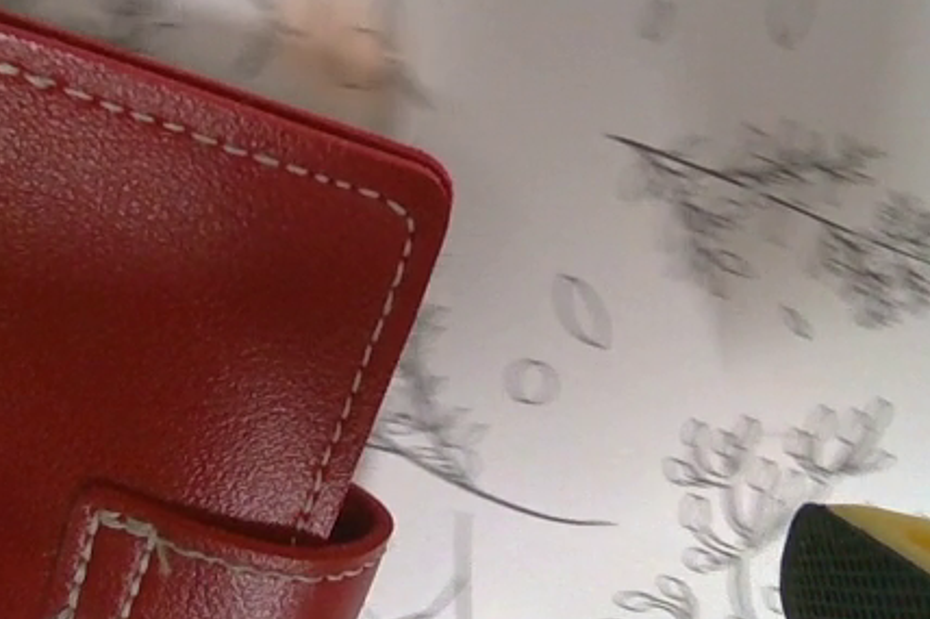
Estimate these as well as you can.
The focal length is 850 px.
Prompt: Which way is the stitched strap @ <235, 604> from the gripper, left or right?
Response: left

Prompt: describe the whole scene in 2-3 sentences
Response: A red, grainy leather-look item with light stitching fills the left side, with a strap near the bottom. It sits on a pale surface printed with blurry grey botanical sketches. A dark textured tip with some yellow pokes in at the bottom right, likely part of the gripper.

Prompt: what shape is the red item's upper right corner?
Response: Rounded

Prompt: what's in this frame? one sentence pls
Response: A red leather-look item with pale stitching lies on a white surface printed with grey plant drawings, with a black and yellow fingertip at the lower right.

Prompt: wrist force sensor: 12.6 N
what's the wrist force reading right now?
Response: The wrist force sensor reads 12.6 N.

